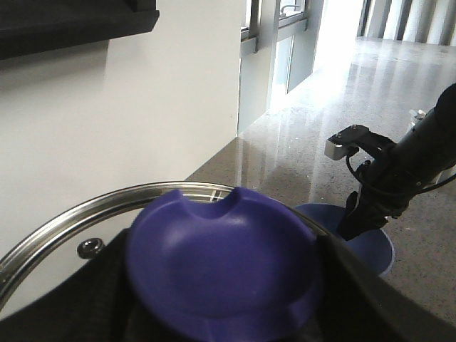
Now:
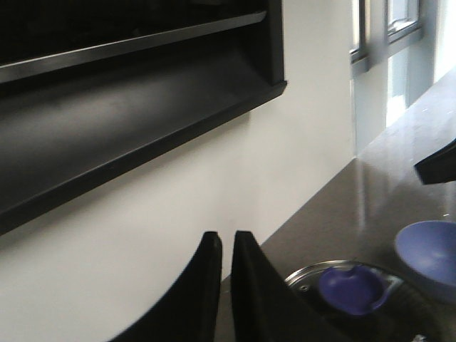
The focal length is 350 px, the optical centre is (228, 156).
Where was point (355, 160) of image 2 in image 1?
[237, 139]
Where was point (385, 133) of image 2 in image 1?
[267, 114]
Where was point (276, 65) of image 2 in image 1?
out of view
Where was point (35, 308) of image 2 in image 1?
out of view
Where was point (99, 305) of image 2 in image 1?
out of view
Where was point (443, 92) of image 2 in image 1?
[322, 80]
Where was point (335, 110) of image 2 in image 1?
[220, 78]
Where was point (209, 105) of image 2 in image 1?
[16, 14]
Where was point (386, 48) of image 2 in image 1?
[275, 31]
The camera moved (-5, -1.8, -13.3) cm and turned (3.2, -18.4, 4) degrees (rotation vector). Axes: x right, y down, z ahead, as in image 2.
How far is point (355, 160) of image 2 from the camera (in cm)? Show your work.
Match in image 1: (237, 139)
Lens distortion: small
With the camera's turn undone = (237, 139) rotated by (-3.2, 18.4, -4) degrees = (354, 154)
Shift in y = 154 − 160 = -6 px, too small to triangulate
Depth ≈ 94.1 cm
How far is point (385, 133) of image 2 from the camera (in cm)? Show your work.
Match in image 1: (267, 114)
Lens distortion: small
With the camera's turn undone = (267, 114) rotated by (-3.2, 18.4, -4) degrees = (386, 124)
Shift in y = 124 − 133 = -9 px, too small to triangulate
Depth ≈ 106.5 cm
